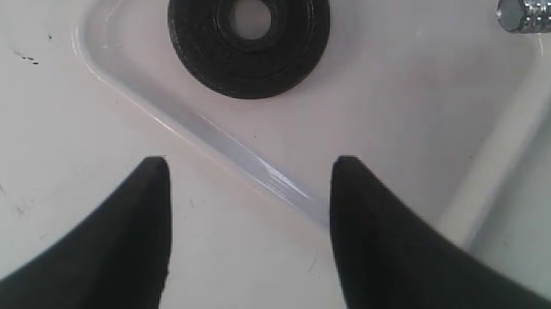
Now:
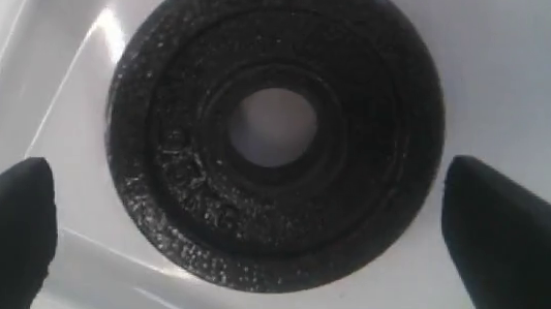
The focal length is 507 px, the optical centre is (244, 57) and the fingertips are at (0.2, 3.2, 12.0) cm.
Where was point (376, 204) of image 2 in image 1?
[298, 55]
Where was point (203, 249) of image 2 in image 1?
[210, 69]
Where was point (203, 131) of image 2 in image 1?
[217, 11]
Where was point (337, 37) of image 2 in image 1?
out of view
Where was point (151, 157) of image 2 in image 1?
[191, 19]
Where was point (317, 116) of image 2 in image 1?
[272, 13]
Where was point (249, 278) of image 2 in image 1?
[232, 87]
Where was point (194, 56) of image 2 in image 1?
out of view
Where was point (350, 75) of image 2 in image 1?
out of view
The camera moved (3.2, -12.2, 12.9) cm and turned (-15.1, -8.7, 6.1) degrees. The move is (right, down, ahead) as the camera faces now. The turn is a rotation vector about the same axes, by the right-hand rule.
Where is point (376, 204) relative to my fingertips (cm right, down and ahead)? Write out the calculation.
In image 1: (298, 55)
Lens distortion: small
Corrected for the turn = (298, 55) rotated by (15.1, 8.7, -6.1) degrees = (374, -95)
Disparity in y = -95 - 204 = -299 px
Pixels from centre = -95 - 57 = -152 px
Depth = (focal length * move down - pixels from centre * move ahead) / disparity = (507 * (-12.2) - (-152) * 12.9) / (-299) = (-6185.4 - (-1960.8)) / (-299) = -4224.6 / (-299) = 14.1 cm
Right of the camera = (x - centre x) * depth / focal length = (376 - 244) * 14.1 / 507 = 3.7 cm
Down from the camera = (y - centre y) * depth / focal length = (204 - 57) * 14.1 / 507 = 4.1 cm
From the fingertips = (right, down, depth) - fingertips = (3.7, 4.1, 14.1) - (0.2, 3.2, 12.0) = (3.5, 0.9, 2.1) cm
Between the fingers? no
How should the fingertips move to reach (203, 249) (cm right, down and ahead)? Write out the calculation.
In image 1: (210, 69)
Lens distortion: small
Corrected for the turn = (210, 69) rotated by (15.1, 8.7, -6.1) degrees = (282, -68)
Disparity in y = -68 - 249 = -317 px
Pixels from centre = -68 - 57 = -125 px
Depth = (focal length * move down - pixels from centre * move ahead) / disparity = (507 * (-12.2) - (-125) * 12.9) / (-317) = (-6185.4 - (-1612.5)) / (-317) = -4572.9 / (-317) = 14.4 cm
Right of the camera = (x - centre x) * depth / focal length = (203 - 244) * 14.4 / 507 = -1.2 cm
Down from the camera = (y - centre y) * depth / focal length = (249 - 57) * 14.4 / 507 = 5.5 cm
From the fingertips = (right, down, depth) - fingertips = (-1.2, 5.5, 14.4) - (0.2, 3.2, 12.0) = (-1.4, 2.3, 2.4) cm
Between the fingers? no
